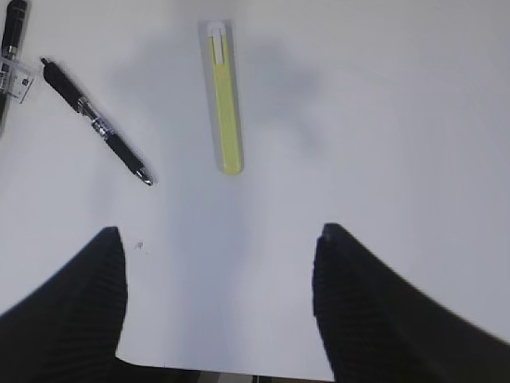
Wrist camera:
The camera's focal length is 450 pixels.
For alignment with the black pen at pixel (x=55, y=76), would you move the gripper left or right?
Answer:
Left
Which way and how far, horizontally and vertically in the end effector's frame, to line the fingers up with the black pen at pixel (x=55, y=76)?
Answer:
Left 134 mm, down 38 mm
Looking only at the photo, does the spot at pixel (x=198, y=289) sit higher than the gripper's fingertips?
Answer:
No
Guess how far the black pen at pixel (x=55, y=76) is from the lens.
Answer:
About 395 mm
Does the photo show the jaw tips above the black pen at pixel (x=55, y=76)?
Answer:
No
